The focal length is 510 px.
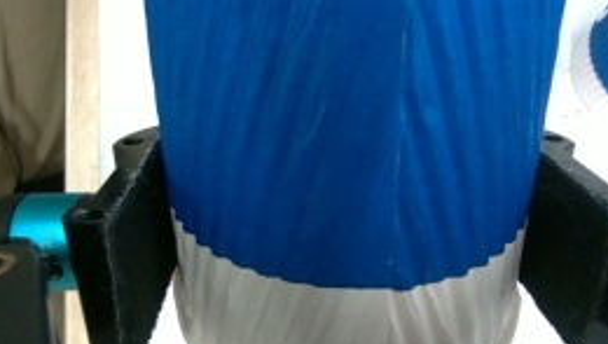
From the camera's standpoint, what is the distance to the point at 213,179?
0.075 m

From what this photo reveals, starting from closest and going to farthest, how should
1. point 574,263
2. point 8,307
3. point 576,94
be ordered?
point 8,307 → point 574,263 → point 576,94

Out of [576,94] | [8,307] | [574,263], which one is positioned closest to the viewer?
[8,307]

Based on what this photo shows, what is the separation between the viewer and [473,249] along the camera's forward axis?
77 millimetres

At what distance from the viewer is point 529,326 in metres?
0.197

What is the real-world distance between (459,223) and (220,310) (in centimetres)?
4.1

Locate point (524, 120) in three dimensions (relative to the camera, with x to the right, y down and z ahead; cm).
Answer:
(3.2, -0.7, 7.4)

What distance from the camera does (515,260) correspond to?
9.0 cm

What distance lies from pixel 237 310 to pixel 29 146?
30.6 centimetres

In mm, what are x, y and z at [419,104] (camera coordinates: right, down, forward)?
(14, -8, 63)

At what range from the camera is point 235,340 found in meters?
0.083

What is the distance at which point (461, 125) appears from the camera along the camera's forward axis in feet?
0.219

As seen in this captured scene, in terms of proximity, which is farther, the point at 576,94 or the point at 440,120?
the point at 576,94

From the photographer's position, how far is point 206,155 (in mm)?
74

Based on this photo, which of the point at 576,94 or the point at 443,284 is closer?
the point at 443,284

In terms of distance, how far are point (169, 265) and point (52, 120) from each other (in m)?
0.280

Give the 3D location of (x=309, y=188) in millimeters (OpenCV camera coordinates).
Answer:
(1, 2, 69)

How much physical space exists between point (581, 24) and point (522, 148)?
206mm

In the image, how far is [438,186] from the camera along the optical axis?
2.73 inches

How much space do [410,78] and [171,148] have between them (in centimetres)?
4.0

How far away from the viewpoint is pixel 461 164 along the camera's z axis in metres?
0.070
